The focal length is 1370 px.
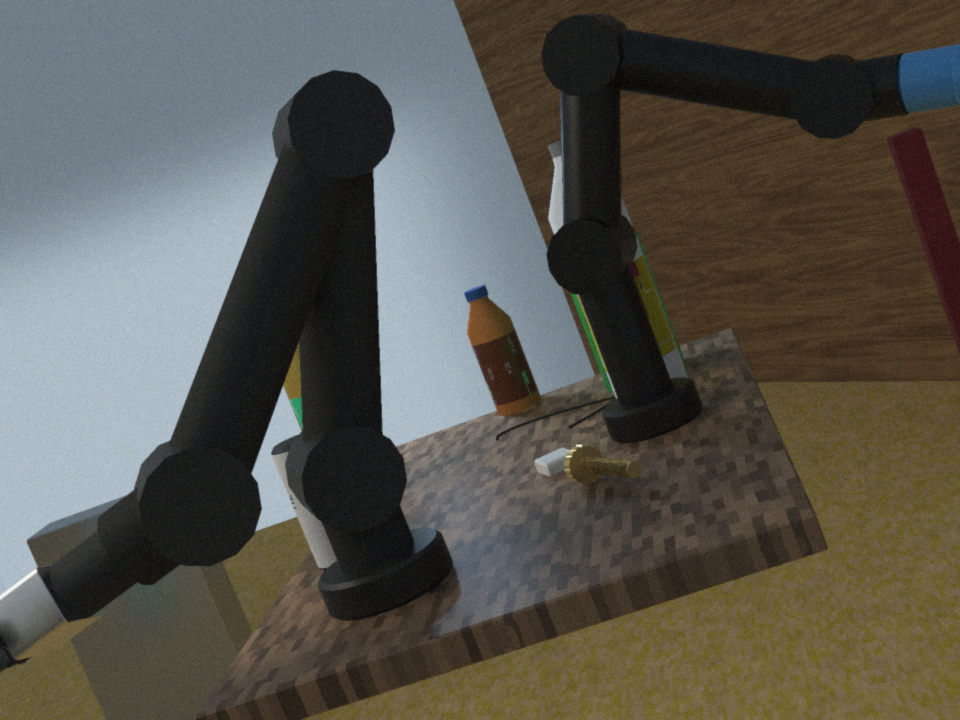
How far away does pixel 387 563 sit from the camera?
1171 millimetres

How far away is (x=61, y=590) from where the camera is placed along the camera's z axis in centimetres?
106.2

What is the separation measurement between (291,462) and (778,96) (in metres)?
0.589

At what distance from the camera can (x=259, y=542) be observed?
620.5 cm

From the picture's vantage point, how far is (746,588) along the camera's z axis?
3496 mm

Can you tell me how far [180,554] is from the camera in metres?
1.016

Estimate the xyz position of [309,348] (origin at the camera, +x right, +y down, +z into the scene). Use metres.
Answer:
(-0.146, -0.010, 1.168)

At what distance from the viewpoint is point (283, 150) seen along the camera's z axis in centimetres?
115.5

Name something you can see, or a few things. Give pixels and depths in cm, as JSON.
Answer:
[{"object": "bolt", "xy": [593, 465], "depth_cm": 128.1}]

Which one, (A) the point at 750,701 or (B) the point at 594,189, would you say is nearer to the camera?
(B) the point at 594,189

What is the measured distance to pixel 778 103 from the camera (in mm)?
1339

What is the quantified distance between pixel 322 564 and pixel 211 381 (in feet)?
1.160

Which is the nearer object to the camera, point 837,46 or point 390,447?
point 390,447

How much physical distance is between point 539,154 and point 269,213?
5375 millimetres

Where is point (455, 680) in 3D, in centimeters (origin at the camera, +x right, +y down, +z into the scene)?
(-6.5, 85.3, 363.9)

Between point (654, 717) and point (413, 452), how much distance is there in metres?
1.436

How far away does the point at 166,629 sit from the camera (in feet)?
13.335
